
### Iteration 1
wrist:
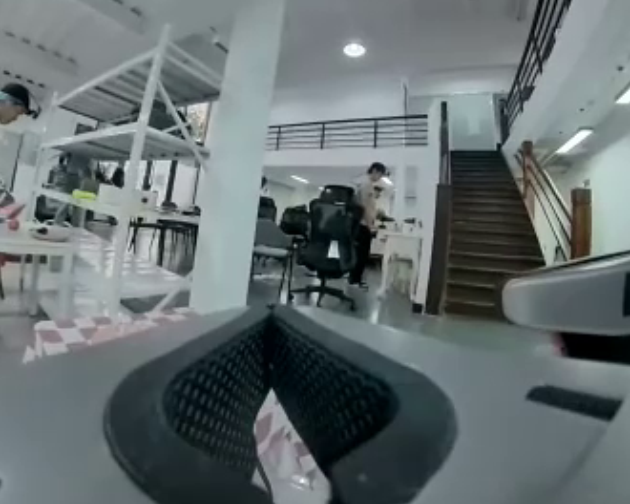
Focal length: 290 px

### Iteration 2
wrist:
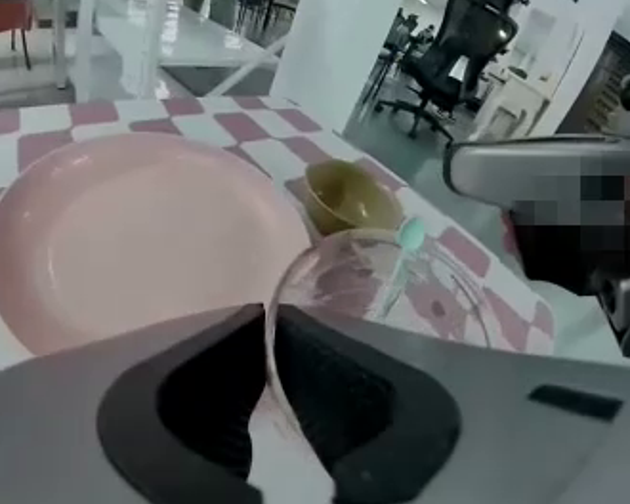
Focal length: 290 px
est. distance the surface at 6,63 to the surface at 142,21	160 cm.
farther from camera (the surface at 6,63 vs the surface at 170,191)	The surface at 6,63.
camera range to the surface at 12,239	14 cm.
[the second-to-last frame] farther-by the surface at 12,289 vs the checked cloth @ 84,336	121 cm.
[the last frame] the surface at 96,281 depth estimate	18 cm.
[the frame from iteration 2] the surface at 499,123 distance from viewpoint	262 cm.
